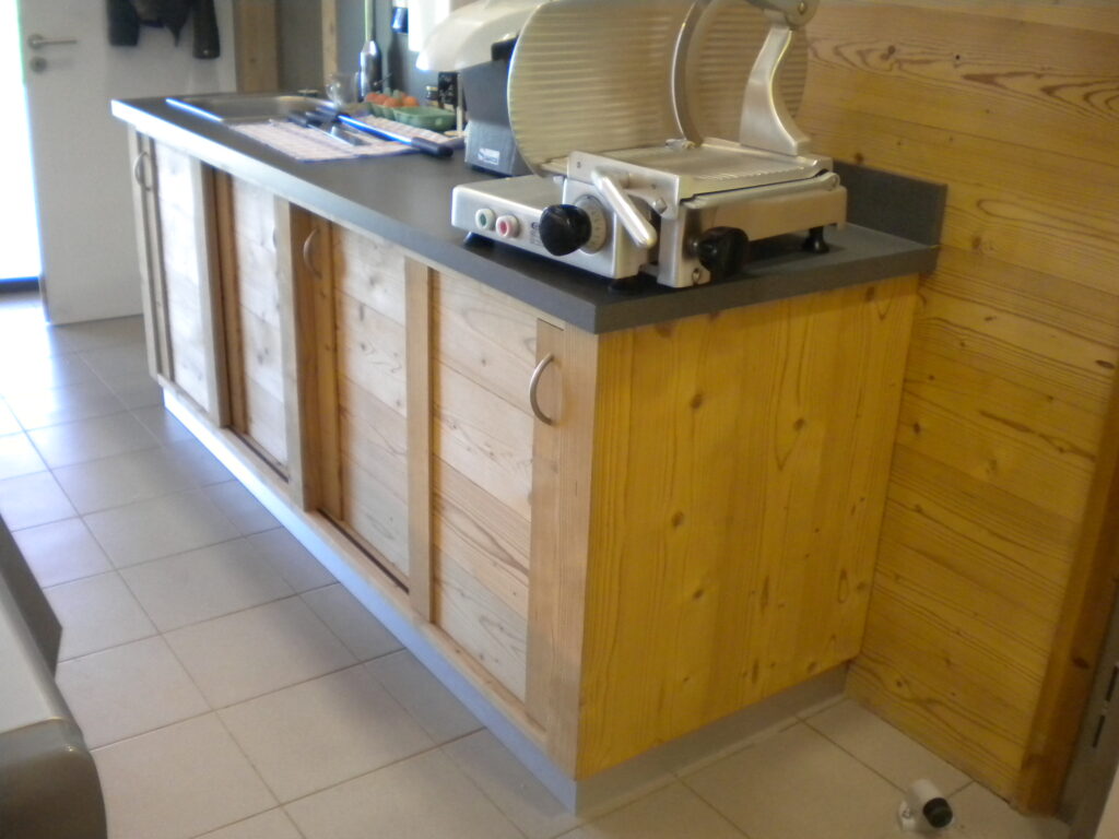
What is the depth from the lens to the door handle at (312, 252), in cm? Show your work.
Opposite edges: (316, 226), (317, 278)
Actual span across the line of sight ≈ 10.5 cm
Apparent span = √((317 − 316)² + (278 − 226)²) = 52 px
Focal length ≈ 1130 px
Distance = focal length × actual span ÷ apparent span = 1130 × 10.5 ÷ 52 = 228.2 cm
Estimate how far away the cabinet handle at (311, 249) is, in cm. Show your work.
Opposite edges: (314, 227), (316, 278)
Actual span across the line of sight ≈ 10.5 cm
Apparent span = √((316 − 314)² + (278 − 227)²) = 51 px
Distance = focal length × actual span ÷ apparent span = 1130 × 10.5 ÷ 51 = 232.6 cm
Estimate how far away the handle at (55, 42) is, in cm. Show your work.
Opposite edges: (25, 41), (78, 41)
Actual span across the line of sight ≈ 17.3 cm
Apparent span = 78 − 25 = 53 px
Distance = focal length × actual span ÷ apparent span = 1130 × 17.3 ÷ 53 = 368.8 cm
